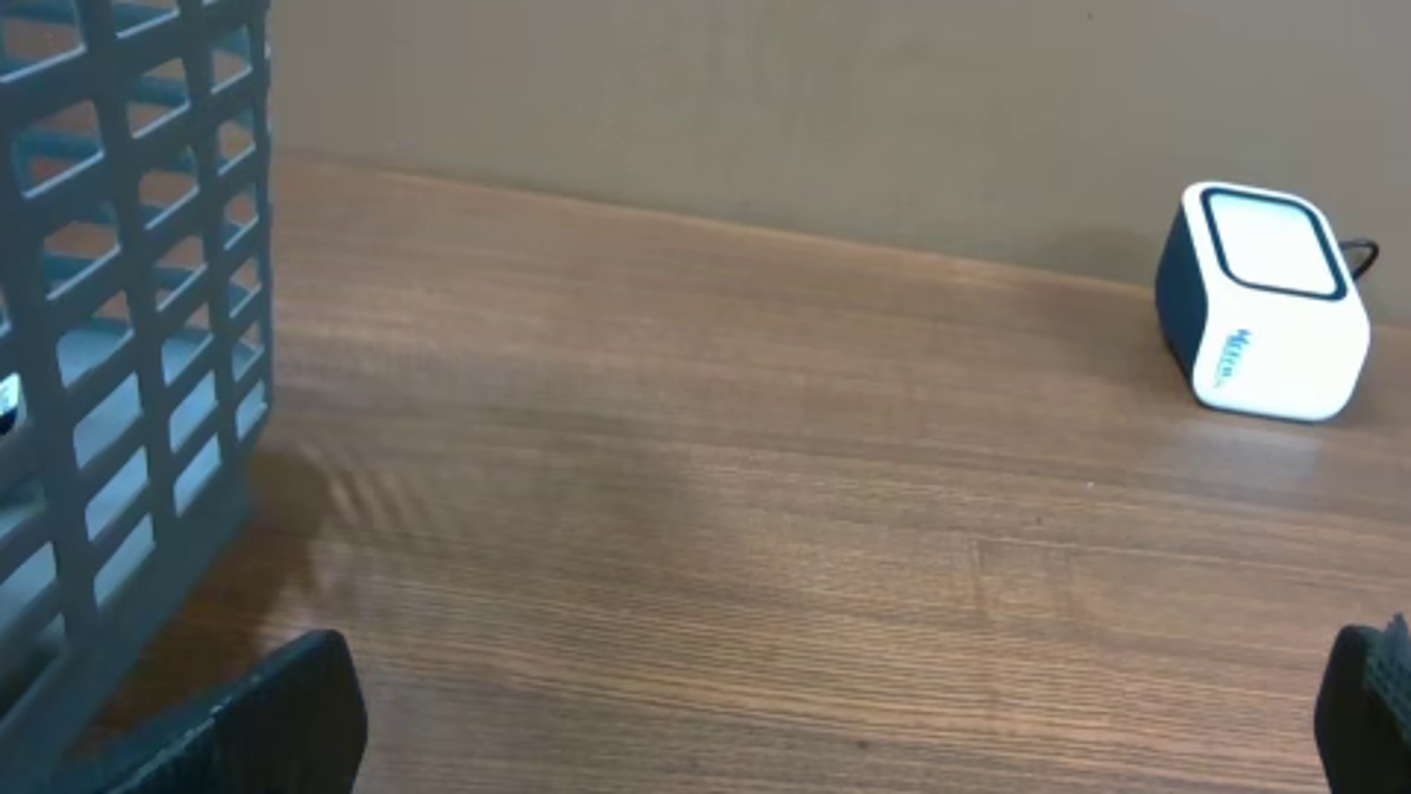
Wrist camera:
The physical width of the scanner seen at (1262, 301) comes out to 114 millimeters.
